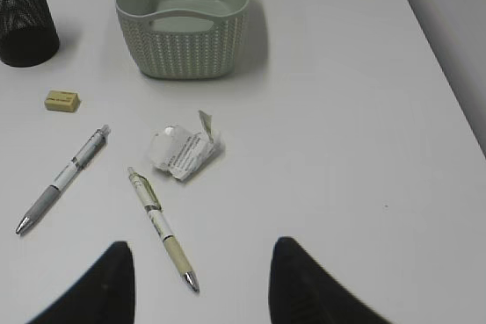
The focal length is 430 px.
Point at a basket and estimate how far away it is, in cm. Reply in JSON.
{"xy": [184, 32], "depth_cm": 45.9}
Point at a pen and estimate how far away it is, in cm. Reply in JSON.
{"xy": [97, 140], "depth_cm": 45.0}
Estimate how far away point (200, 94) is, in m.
0.50
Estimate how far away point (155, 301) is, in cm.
35.0
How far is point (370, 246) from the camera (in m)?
0.38
